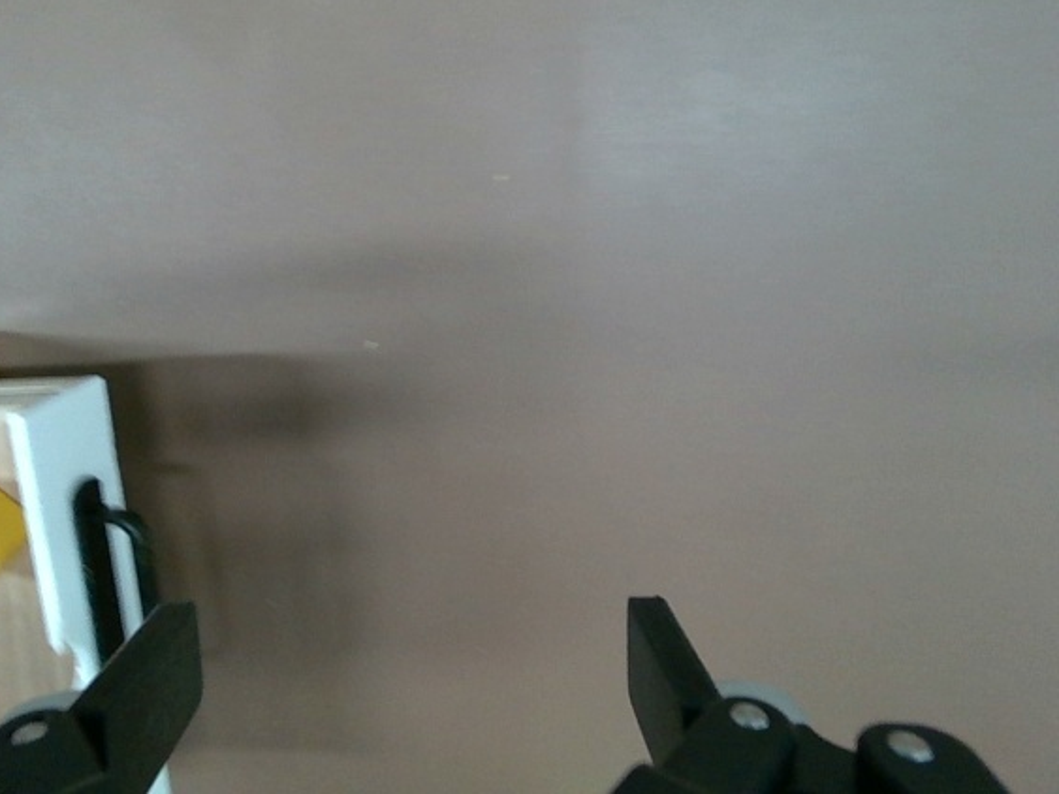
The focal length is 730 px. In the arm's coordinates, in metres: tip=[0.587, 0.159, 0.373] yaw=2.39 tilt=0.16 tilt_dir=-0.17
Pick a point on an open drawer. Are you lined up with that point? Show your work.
Open drawer: at (76, 456)
Where the gripper would land: (510, 323)
Offset right in the picture ≈ -0.244 m
Offset up in the picture ≈ -0.054 m
Picture right, in the arm's axes = (cos(yaw), sin(yaw)) = (cos(2.39), sin(2.39)) = (-0.731, 0.683)
Picture up, in the arm's axes = (-sin(yaw), cos(yaw)) = (-0.683, -0.731)
Move = offset right × picture right + offset up × picture up = -0.244 × (-0.731, 0.683) + (-0.054) × (-0.683, -0.731) = (0.215, -0.127) m
New position = tip + move = (0.587, 0.159) + (0.215, -0.127) = (0.802, 0.032) m
Distance to move = √(0.215² + (-0.127)²) = 0.250 m
Lined up (within 0.02 m)? 0.250 ≥ 0.02, so no
